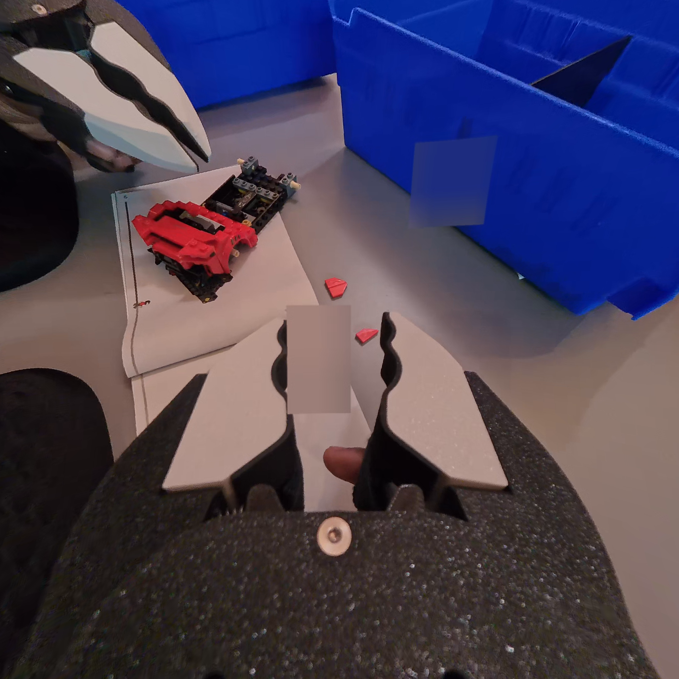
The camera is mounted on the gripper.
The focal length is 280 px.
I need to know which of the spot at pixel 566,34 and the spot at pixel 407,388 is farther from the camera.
My answer is the spot at pixel 566,34.

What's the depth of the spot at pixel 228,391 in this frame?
Estimated at 85 mm.

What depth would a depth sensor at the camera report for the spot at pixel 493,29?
296 mm, roughly.

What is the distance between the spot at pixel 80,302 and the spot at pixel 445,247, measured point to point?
Roughly 281 mm.

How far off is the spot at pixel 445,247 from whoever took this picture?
Close to 237 mm.

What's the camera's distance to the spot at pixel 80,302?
I'd estimate 205 mm.

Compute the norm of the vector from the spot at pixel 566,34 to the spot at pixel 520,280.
Approximately 242 mm.

